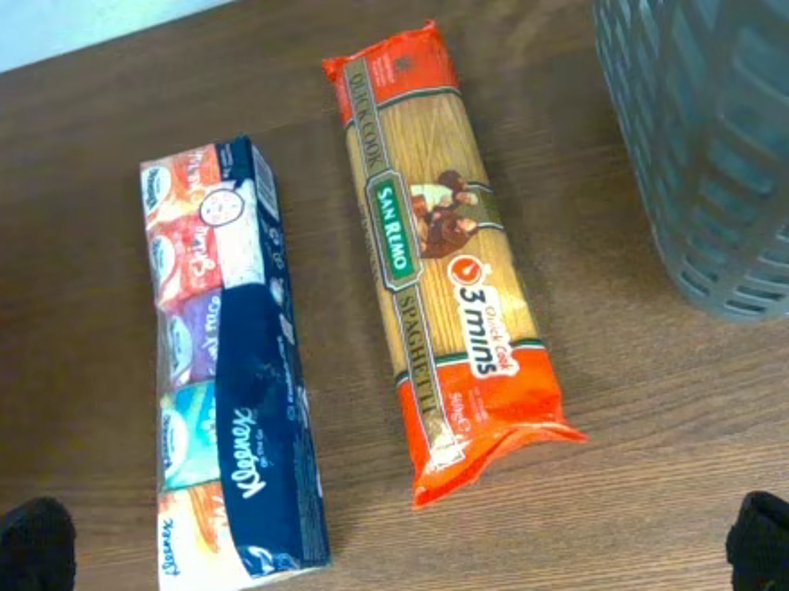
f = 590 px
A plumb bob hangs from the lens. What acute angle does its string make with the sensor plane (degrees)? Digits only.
63
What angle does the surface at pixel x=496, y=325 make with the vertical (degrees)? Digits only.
73
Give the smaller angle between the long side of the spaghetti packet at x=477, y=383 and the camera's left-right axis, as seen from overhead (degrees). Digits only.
78
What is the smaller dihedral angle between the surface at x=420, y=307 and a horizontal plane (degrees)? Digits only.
8
